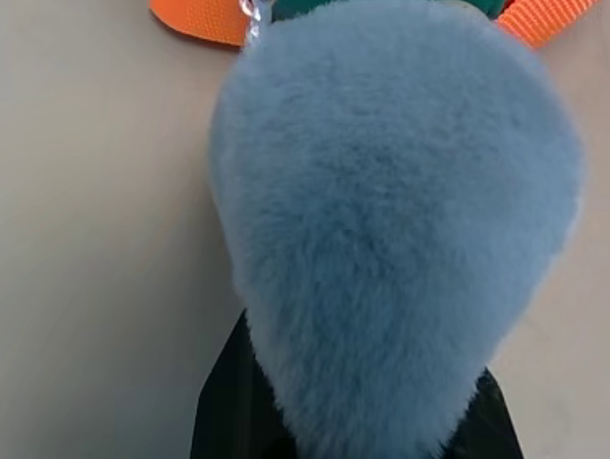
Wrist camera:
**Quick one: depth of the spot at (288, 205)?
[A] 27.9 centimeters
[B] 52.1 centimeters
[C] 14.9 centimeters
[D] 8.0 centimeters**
[D]

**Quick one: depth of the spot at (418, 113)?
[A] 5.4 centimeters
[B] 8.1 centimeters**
[B]

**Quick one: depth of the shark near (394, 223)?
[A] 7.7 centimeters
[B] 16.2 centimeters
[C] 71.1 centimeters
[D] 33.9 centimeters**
[A]

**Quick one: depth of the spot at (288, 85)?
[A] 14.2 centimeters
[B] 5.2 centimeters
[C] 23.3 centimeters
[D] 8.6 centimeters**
[D]

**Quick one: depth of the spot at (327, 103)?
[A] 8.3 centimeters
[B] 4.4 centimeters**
[A]

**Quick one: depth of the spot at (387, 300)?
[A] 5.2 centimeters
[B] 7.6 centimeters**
[B]

